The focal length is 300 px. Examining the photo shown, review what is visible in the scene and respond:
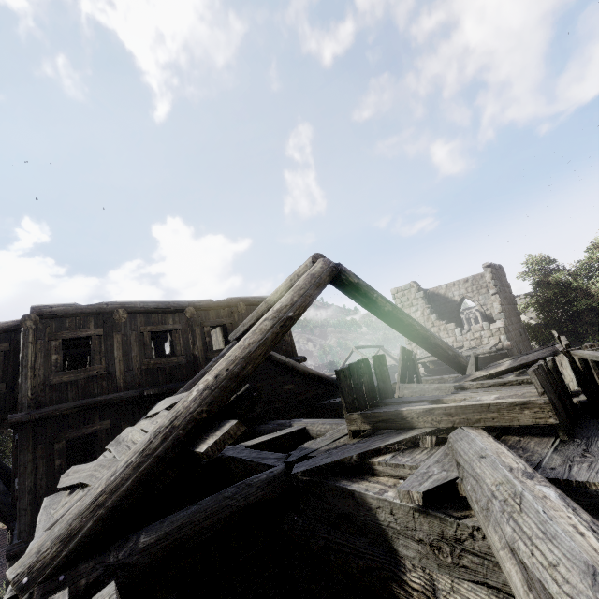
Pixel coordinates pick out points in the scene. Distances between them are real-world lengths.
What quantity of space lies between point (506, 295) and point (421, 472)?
22.0 metres

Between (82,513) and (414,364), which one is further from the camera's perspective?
(414,364)

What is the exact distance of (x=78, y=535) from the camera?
2.42 m

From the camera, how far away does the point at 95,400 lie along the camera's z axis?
8.54 metres

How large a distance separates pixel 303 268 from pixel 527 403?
162 inches

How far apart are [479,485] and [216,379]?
8.93 ft

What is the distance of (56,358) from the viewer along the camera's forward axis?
8.38 metres

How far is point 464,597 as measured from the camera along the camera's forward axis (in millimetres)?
1937

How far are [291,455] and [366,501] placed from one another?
141 centimetres

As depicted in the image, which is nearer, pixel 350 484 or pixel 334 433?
pixel 350 484

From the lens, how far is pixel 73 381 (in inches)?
334

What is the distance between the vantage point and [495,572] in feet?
5.98

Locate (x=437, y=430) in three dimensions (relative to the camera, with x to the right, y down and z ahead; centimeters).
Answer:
(143, 136, 309)

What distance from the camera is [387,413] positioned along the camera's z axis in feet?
11.6

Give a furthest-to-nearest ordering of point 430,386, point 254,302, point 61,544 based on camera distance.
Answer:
point 254,302 → point 430,386 → point 61,544

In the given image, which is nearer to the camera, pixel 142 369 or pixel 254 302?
pixel 142 369

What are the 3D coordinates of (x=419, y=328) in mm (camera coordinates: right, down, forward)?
(2601, 638, 6477)

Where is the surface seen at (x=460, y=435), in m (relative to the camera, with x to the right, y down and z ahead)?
(1.41, 1.19, 2.61)

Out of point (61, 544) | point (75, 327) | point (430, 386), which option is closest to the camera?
point (61, 544)

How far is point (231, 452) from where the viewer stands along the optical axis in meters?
5.24

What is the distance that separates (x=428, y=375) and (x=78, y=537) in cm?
1932

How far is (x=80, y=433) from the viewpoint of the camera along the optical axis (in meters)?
8.12

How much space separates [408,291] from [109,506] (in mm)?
20641
